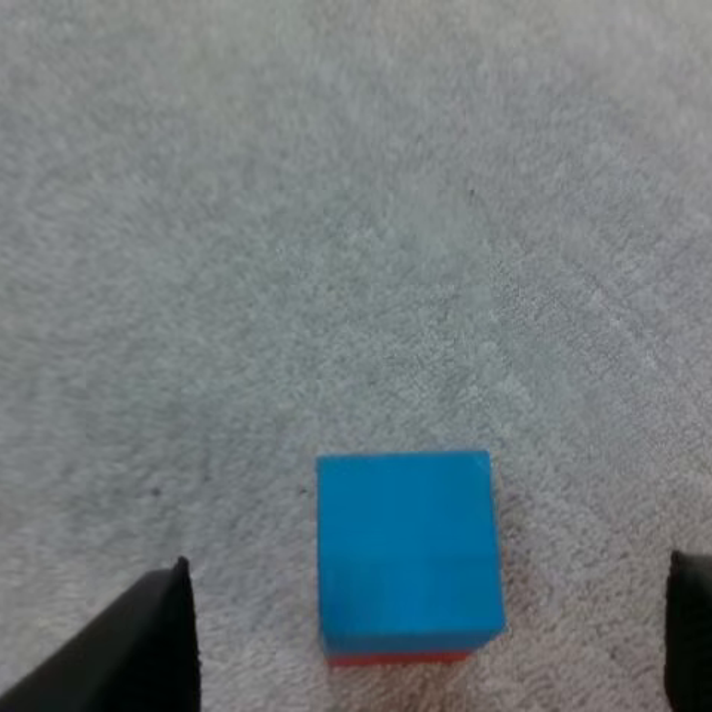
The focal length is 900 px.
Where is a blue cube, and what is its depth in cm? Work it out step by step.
Location: (408, 549)
Edges: (319, 560), (498, 555)
Span in the image = √((498 − 319)² + (560 − 555)²) = 179 px
Actual span ≈ 3.9 cm
Distance from the camera = focal length × actual span / span in the image = 900 × 3.9 / 179 = 19.6 cm
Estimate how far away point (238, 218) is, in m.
0.32
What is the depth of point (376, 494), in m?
0.20
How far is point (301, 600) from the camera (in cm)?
26.6
